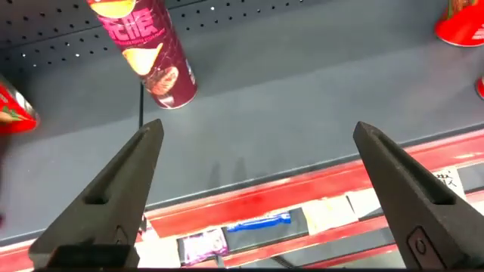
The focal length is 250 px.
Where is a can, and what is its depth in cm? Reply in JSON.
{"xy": [134, 20], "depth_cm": 23.7}
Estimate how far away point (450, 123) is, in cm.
27.2
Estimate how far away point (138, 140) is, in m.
0.10
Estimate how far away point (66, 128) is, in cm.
35.1
